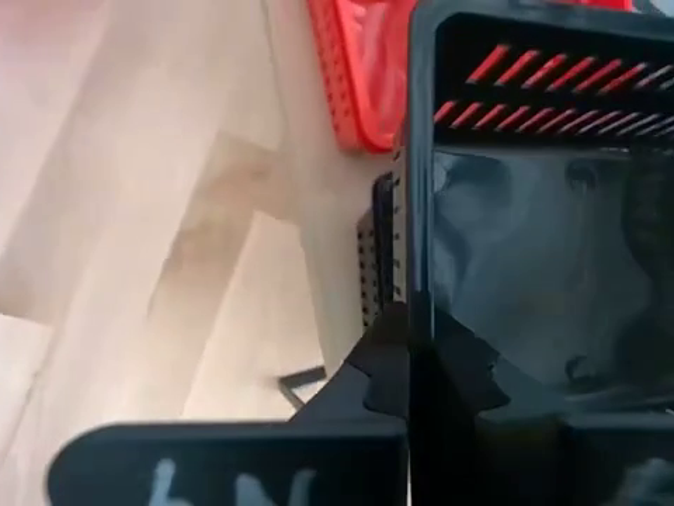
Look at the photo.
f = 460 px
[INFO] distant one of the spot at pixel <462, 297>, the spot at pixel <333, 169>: The spot at pixel <333, 169>.
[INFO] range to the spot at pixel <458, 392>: 65 millimeters.
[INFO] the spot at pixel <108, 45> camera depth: 318 millimeters.
